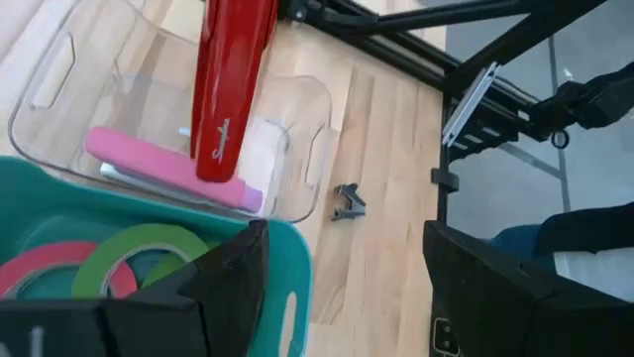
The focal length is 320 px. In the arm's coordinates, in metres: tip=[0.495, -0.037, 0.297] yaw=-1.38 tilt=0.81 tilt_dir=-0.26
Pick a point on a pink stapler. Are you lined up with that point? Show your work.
Pink stapler: pixel (169, 166)
Spot straight below the gripper: (223, 282)
Gap right in the image ≈ -0.069 m
Gap up in the image ≈ 0.099 m
Image right, in the arm's axes = (cos(yaw), sin(yaw)) = (cos(-1.38), sin(-1.38)) = (0.190, -0.982)
Image up, in the arm's axes = (-sin(yaw), cos(yaw)) = (0.982, 0.190)
Move = gap right × image right + gap up × image up = -0.069 × (0.190, -0.982) + 0.099 × (0.982, 0.190) = (0.084, 0.087) m
Goal = tip + move = (0.495, -0.037) + (0.084, 0.087) = (0.579, 0.050) m
Length of the move = √(0.084² + 0.087²) = 0.121 m
Lined up (within 0.02 m)? 0.121 ≥ 0.02, so no
